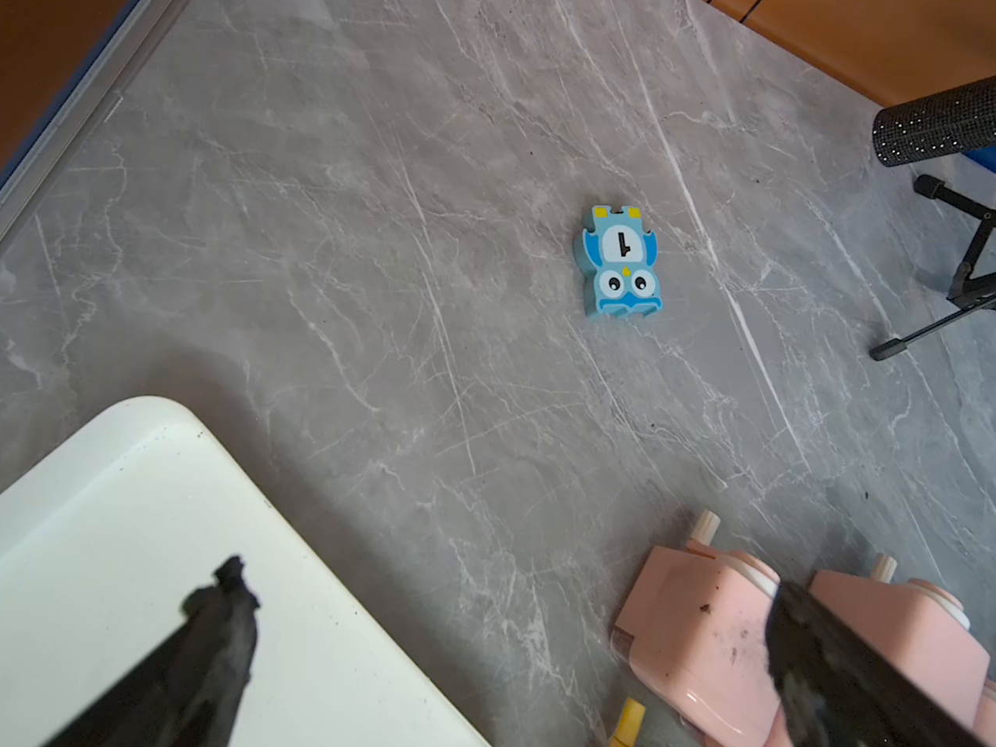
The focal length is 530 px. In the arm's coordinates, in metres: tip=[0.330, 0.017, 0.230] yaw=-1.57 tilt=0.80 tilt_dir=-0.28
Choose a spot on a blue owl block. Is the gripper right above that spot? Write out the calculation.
Blue owl block: at (613, 247)
Spot straight below the gripper: (413, 524)
Offset right in the image ≈ 0.121 m
Offset up in the image ≈ 0.160 m
Image right, in the arm's axes = (cos(yaw), sin(yaw)) = (cos(-1.57), sin(-1.57)) = (0.001, -1.000)
Image up, in the arm's axes = (-sin(yaw), cos(yaw)) = (1.000, 0.001)
Move = offset right × image right + offset up × image up = 0.121 × (0.001, -1.000) + 0.160 × (1.000, 0.001) = (0.160, -0.121) m
Target = tip + move = (0.330, 0.017) + (0.160, -0.121) = (0.490, -0.104) m
Distance to move = √(0.160² + (-0.121)²) = 0.201 m
Lined up (within 0.02 m)? 0.201 ≥ 0.02, so no
